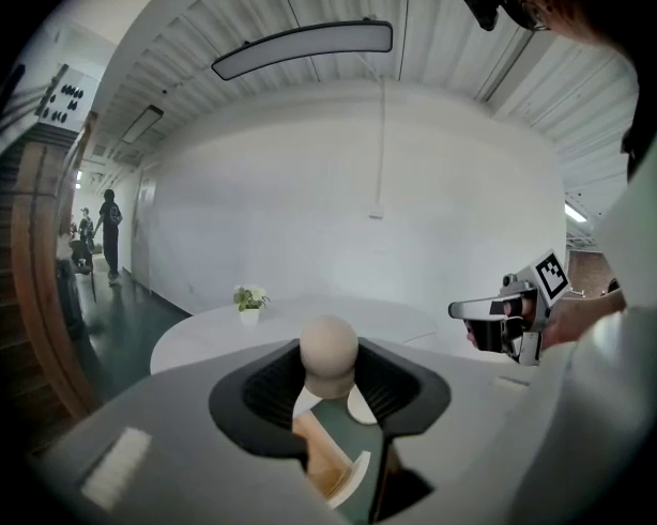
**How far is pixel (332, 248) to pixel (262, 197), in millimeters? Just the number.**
708

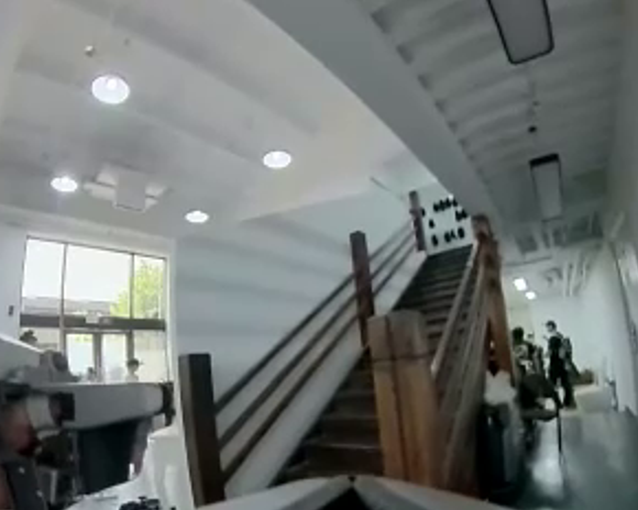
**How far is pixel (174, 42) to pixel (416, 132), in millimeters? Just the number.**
2733

